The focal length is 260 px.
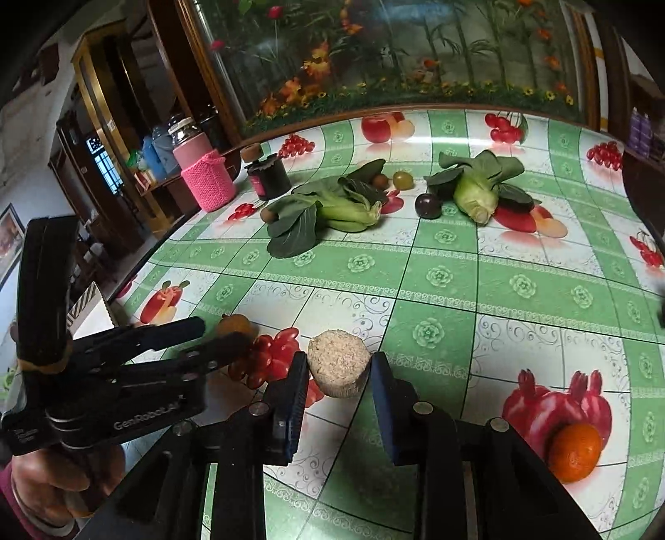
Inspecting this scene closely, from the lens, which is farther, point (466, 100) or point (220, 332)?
point (466, 100)

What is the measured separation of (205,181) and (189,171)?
3.7 centimetres

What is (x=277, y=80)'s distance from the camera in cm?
89.9

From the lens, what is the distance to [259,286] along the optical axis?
23.4 centimetres

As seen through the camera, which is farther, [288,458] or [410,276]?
[410,276]

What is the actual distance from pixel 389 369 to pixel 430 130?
1.258 feet

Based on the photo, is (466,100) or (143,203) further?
(143,203)

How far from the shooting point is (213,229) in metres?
0.366

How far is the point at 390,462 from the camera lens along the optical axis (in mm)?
112

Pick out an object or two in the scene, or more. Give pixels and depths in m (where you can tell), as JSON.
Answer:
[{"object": "green-brown fruit", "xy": [402, 180], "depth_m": 0.278}, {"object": "dark plum", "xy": [428, 206], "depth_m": 0.228}, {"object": "small orange", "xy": [576, 453]}]

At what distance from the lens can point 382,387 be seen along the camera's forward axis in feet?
0.302

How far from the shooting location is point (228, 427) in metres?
0.067

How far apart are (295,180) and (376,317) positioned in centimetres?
32.6

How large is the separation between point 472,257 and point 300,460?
19.4 centimetres

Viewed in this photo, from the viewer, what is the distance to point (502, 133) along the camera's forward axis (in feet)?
0.868

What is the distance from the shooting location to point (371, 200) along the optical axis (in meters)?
0.252

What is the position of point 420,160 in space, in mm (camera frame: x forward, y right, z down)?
(333, 130, -203)

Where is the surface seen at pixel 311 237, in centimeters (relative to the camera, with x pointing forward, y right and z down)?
(24.3, -2.2, -5.6)
